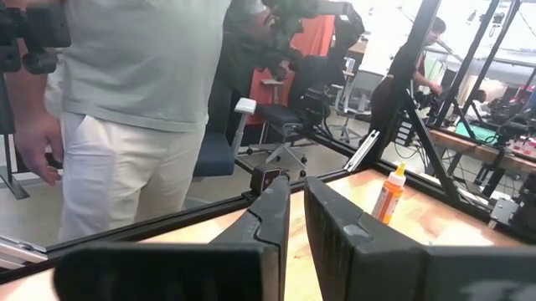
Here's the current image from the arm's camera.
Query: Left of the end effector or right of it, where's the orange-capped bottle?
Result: right
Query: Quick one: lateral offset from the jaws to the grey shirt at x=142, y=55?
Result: left by 21.8 centimeters
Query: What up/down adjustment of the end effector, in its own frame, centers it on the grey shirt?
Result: up by 4.8 centimeters
